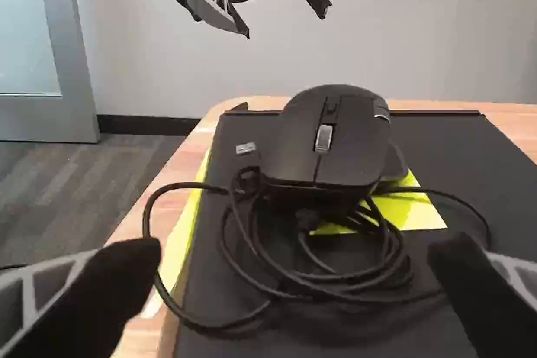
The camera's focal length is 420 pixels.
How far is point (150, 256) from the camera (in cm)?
10.3
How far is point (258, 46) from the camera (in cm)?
202.8
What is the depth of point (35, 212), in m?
1.609
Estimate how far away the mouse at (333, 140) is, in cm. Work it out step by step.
Physical span ≈ 5.6 cm
Edges: (275, 137), (391, 143)
Span in the image = √((391 − 275)² + (143 − 137)²) = 116 px
Distance from the camera = focal length × physical span / span in the image = 420 × 5.6 / 116 = 20.3 cm
